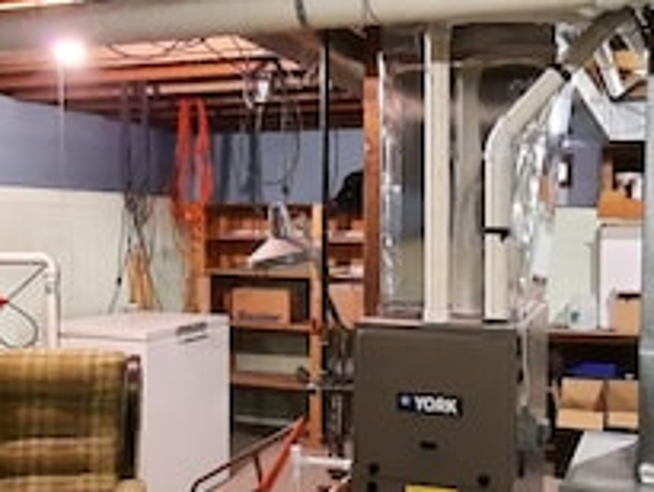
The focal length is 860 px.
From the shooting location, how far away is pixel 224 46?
382 cm

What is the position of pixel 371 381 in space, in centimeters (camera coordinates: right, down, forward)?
(13, 38, 236)

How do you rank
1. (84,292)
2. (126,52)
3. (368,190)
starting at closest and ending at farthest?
1. (368,190)
2. (126,52)
3. (84,292)

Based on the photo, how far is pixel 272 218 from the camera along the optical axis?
5.41m

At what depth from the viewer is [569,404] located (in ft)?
15.3

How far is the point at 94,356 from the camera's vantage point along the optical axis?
2979 millimetres

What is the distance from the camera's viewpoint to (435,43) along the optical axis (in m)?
2.42

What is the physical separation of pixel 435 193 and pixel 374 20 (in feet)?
1.72

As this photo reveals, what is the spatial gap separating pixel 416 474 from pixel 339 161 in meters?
3.70

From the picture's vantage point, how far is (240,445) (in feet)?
18.0

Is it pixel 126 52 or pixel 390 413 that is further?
pixel 126 52

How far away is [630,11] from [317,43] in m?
1.17

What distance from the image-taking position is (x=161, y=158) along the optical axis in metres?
6.08

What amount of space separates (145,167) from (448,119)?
370 cm

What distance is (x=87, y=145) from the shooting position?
5659 mm

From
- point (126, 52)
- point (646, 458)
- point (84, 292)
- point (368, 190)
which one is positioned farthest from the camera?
point (84, 292)

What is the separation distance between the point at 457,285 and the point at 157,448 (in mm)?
2094

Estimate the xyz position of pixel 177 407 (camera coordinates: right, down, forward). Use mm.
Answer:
(-714, 787, 4186)

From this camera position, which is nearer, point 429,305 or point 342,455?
point 429,305

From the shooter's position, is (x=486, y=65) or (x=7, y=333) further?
(x=7, y=333)

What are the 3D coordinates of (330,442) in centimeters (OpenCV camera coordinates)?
(3, 103, 445)

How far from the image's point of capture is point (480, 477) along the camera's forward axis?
225 centimetres

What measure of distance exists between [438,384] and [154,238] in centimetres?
343
